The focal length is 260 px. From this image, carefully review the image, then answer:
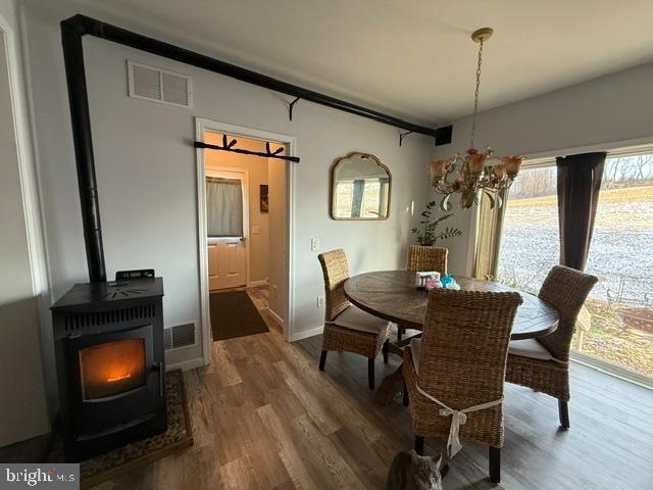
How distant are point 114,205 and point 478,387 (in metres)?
2.50

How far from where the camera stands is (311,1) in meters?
1.51

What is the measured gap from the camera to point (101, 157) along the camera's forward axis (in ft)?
5.89

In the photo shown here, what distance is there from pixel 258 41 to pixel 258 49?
95 mm

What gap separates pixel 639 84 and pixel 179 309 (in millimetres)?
4050

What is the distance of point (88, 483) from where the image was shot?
1.26m

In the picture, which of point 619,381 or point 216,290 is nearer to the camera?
point 619,381

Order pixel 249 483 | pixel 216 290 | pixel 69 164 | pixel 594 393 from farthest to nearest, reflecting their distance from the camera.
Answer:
pixel 216 290, pixel 594 393, pixel 69 164, pixel 249 483

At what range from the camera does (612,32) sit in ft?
5.51

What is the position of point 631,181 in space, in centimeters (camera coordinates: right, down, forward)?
(257, -54, 223)

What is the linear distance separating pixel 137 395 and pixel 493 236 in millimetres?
3517

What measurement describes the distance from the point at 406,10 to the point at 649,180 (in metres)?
2.40

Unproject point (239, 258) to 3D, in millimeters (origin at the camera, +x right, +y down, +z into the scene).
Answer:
(-1544, 244, 4676)

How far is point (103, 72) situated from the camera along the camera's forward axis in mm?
1758

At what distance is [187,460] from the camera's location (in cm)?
143

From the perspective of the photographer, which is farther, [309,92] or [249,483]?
[309,92]

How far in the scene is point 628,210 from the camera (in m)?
2.25

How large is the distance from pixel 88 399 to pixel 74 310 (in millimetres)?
479

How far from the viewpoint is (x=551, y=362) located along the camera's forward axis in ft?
5.44

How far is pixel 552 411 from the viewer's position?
6.08ft

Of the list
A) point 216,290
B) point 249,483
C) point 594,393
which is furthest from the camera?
point 216,290

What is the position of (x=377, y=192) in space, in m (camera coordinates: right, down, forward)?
(0.62, -0.64, 3.24)

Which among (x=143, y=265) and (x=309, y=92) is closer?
(x=143, y=265)
